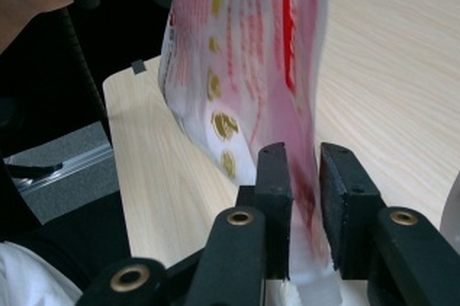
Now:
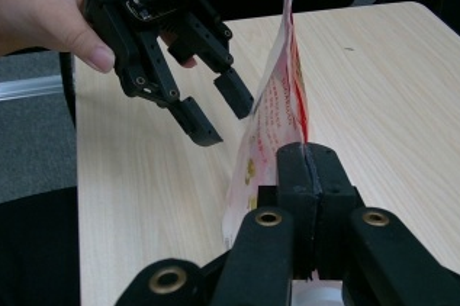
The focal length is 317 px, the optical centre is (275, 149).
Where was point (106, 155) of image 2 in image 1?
[135, 143]
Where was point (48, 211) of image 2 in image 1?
[104, 206]
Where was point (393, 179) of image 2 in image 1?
[371, 98]
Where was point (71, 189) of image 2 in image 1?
[120, 191]
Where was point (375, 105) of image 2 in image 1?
[347, 53]
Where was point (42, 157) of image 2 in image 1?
hidden
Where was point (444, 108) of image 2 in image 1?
[412, 37]
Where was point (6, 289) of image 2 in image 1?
[82, 261]
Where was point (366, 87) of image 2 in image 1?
[338, 43]
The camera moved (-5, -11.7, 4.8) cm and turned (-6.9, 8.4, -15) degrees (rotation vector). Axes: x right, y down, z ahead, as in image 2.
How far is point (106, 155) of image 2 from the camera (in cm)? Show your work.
In image 1: (135, 143)
Lens distortion: small
Without the rotation = (135, 143) rotated by (6.9, -8.4, 15) degrees = (85, 57)
Shift in y = 57 - 155 = -98 px
Pixels from centre = 57 - 149 = -92 px
Depth = (focal length × move down - pixels from centre × move ahead) / shift = (317 × (-11.7) - (-92) × 4.8) / (-98) = (-3708.9 - (-441.6)) / (-98) = -3267.3 / (-98) = 33.3 cm
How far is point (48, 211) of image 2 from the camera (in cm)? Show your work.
In image 1: (104, 206)
Lens distortion: small
Without the rotation = (104, 206) rotated by (6.9, -8.4, 15) degrees = (35, 115)
Shift in y = 115 - 211 = -96 px
Pixels from centre = 115 - 149 = -34 px
Depth = (focal length × move down - pixels from centre × move ahead) / shift = (317 × (-11.7) - (-34) × 4.8) / (-96) = (-3708.9 - (-163.2)) / (-96) = -3545.7 / (-96) = 36.9 cm
